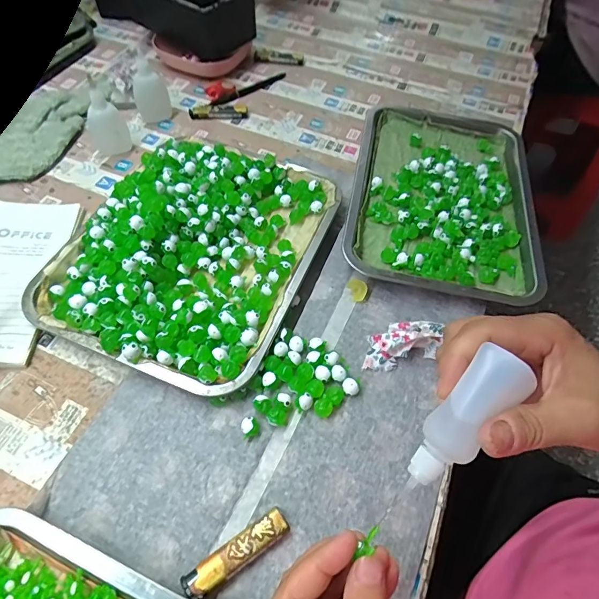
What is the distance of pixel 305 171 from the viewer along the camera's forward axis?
1.612ft

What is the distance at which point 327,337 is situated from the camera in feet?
1.319

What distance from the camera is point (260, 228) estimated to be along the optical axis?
0.469 metres

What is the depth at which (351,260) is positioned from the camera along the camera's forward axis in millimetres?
422

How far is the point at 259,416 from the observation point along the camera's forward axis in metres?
0.357

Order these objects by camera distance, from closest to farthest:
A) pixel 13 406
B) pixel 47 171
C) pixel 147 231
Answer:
1. pixel 13 406
2. pixel 147 231
3. pixel 47 171

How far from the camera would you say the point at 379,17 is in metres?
0.689

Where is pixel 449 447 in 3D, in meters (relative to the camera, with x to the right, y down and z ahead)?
(0.077, 0.075, 0.211)

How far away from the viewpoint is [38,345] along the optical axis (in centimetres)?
38.6

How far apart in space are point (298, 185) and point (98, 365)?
290 millimetres

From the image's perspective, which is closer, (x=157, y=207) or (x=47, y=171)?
(x=157, y=207)

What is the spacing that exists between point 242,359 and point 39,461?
18.1 cm

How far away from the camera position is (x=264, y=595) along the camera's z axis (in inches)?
11.38

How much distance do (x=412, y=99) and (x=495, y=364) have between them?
486 millimetres

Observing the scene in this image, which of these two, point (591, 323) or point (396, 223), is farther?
point (591, 323)

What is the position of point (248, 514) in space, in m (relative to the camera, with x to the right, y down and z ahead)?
(-0.039, 0.166, 0.318)

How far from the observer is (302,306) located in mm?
420

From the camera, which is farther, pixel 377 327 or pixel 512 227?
pixel 512 227

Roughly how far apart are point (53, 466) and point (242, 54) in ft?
1.946

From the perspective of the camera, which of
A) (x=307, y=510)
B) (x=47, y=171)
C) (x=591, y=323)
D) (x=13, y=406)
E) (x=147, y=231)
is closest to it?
(x=307, y=510)

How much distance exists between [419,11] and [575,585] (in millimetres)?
748

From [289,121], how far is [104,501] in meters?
0.495

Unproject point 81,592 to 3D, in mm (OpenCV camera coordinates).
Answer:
(-147, 197, 278)
